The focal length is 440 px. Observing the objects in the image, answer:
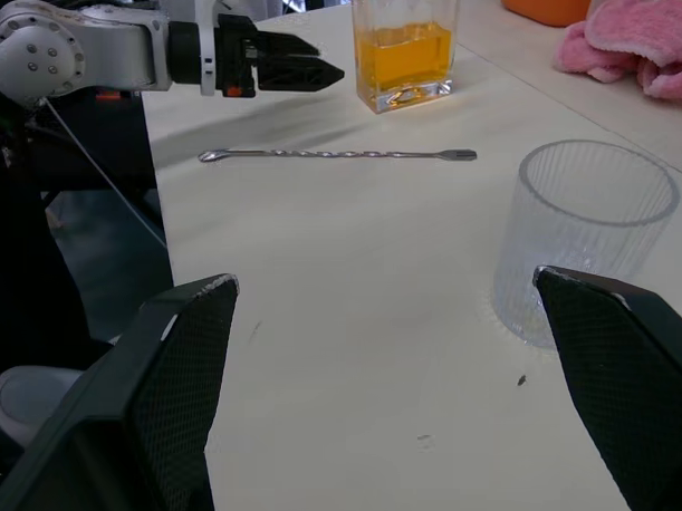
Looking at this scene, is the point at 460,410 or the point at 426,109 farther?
the point at 426,109

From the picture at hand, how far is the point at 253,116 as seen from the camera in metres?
0.456

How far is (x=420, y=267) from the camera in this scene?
0.970 ft

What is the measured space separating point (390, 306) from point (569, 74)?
38.0 cm

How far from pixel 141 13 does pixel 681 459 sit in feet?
1.301

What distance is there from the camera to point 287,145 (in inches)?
16.24

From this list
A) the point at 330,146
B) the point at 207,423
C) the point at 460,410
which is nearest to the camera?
the point at 207,423

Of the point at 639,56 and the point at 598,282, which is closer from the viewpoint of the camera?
the point at 598,282

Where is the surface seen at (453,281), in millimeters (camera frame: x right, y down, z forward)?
(74, 17, 285)

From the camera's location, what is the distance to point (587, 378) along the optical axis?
83 millimetres

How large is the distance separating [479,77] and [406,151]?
0.565ft

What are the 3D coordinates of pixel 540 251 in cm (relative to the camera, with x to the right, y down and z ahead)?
(9.7, -0.2, 21.1)

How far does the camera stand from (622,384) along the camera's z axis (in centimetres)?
7.2

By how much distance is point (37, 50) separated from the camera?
0.978 feet

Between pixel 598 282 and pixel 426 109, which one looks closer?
pixel 598 282

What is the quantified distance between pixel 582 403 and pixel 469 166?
1.014 ft

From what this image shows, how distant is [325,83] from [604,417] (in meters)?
0.371

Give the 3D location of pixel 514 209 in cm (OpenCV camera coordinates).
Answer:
(8.9, -2.4, 22.2)

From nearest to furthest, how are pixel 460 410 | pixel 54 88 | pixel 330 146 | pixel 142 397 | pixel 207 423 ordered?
pixel 142 397 < pixel 207 423 < pixel 460 410 < pixel 54 88 < pixel 330 146

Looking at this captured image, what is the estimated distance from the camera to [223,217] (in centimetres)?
34.5

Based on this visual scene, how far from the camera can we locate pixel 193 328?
0.252 ft

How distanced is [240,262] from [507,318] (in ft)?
0.591

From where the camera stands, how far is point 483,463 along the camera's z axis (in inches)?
8.05
